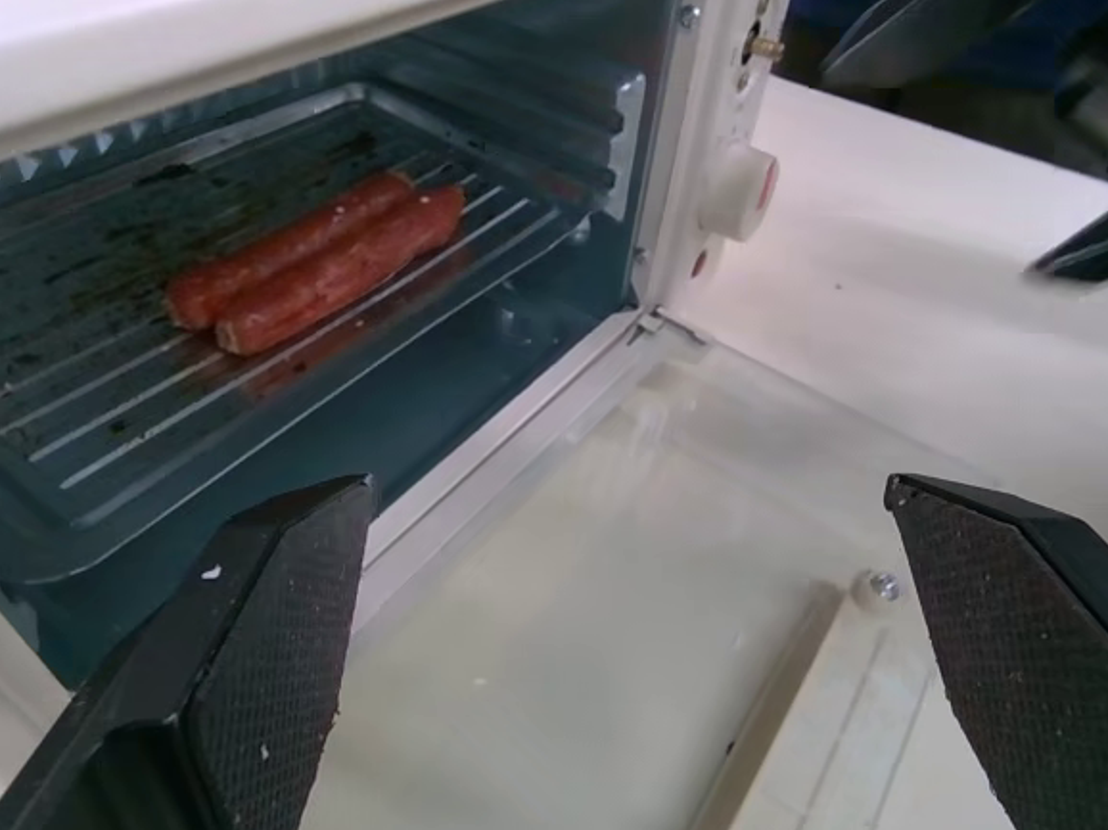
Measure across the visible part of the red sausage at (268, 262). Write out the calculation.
Physical size ≈ 9.5 cm
Edges: (168, 314), (413, 189)
Size in the image = √((413 - 168)² + (314 - 189)²) = 275 px
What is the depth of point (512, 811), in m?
0.210
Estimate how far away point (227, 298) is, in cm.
23.3
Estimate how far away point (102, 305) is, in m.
0.244
